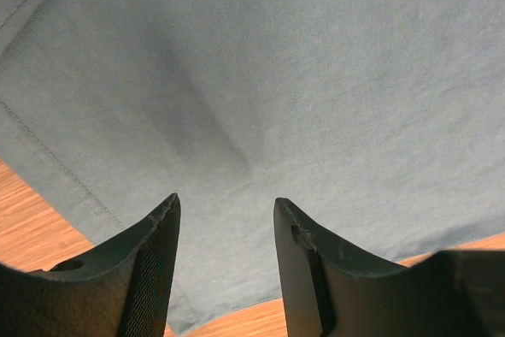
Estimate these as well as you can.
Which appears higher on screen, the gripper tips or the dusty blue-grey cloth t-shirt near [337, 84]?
the dusty blue-grey cloth t-shirt near [337, 84]
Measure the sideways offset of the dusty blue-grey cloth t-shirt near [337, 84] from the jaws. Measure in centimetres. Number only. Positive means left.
-4.7
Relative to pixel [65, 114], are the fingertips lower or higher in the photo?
lower
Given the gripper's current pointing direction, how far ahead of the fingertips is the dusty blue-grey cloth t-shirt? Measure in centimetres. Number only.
3.7
